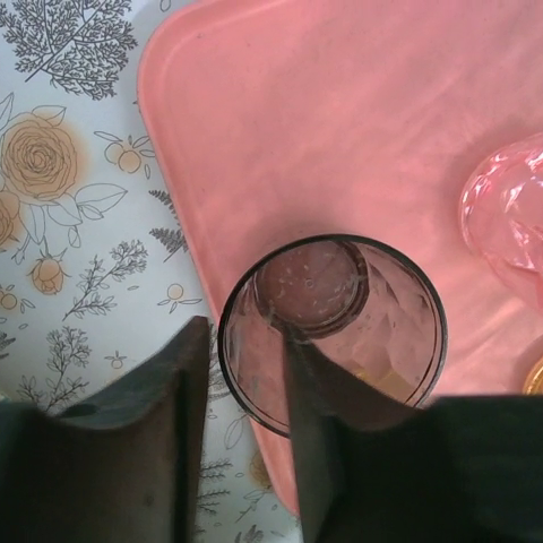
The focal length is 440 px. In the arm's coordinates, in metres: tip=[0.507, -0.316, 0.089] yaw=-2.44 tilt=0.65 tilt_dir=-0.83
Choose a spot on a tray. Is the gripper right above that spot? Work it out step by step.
Tray: pixel (336, 112)
Going straight down, the gripper lands at: (247, 306)
Gap right in the image ≈ 0.039 m
Gap up in the image ≈ 0.078 m
Image right, in the arm's axes = (cos(yaw), sin(yaw)) = (cos(-2.44), sin(-2.44)) = (-0.764, -0.645)
Image up, in the arm's axes = (-sin(yaw), cos(yaw)) = (0.645, -0.764)
Move = gap right × image right + gap up × image up = 0.039 × (-0.764, -0.645) + 0.078 × (0.645, -0.764) = (0.021, -0.085) m
Target = tip + move = (0.507, -0.316) + (0.021, -0.085) = (0.528, -0.401) m
Length of the move = √(0.021² + (-0.085)²) = 0.088 m
Lined up (within 0.02 m)? 0.088 ≥ 0.02, so no
